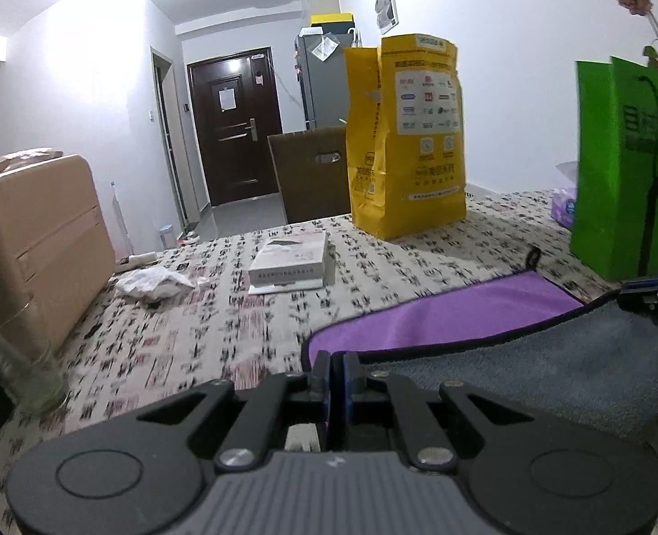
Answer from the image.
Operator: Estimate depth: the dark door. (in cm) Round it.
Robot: 428 cm
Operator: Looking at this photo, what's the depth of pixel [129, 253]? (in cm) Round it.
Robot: 255 cm
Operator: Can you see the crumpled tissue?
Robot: yes
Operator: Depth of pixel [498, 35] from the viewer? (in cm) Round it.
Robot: 98 cm
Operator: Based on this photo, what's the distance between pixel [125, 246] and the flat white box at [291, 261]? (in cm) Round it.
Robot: 270 cm
